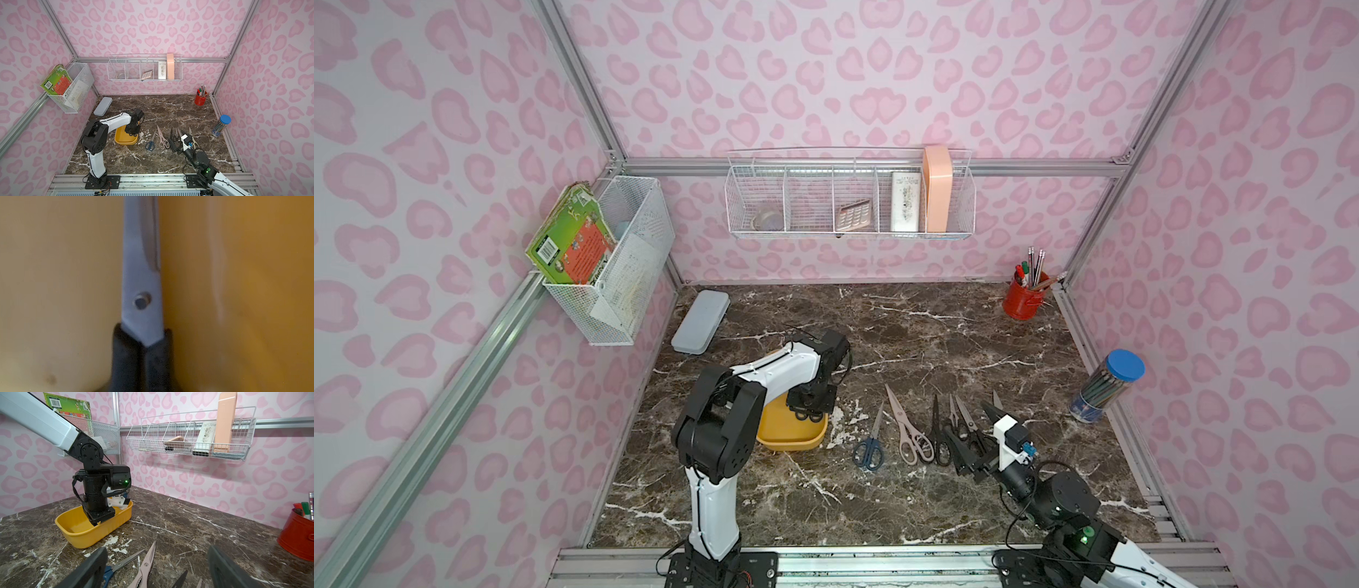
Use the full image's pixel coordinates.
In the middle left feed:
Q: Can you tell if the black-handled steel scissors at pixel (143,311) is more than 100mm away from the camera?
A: no
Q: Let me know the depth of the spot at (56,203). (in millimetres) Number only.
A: 70
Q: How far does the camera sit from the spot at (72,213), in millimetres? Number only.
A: 70
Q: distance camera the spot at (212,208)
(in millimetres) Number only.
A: 68
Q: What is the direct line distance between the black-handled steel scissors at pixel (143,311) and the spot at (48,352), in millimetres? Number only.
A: 43
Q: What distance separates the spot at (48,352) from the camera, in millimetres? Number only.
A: 89
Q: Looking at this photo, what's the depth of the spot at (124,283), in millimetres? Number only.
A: 70
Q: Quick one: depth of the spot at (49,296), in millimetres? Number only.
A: 80
